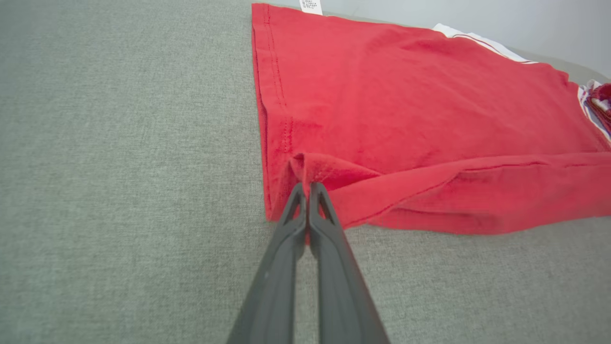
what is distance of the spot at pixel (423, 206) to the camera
0.138 meters
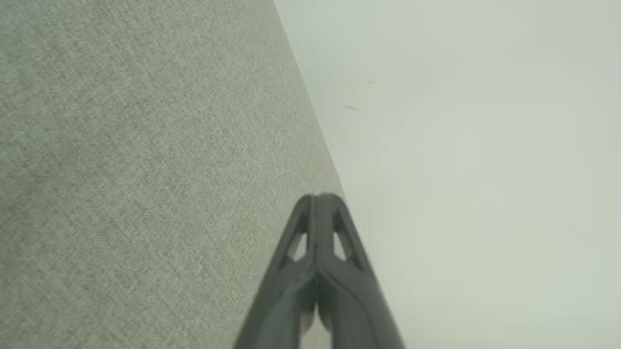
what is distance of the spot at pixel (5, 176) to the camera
0.110 meters
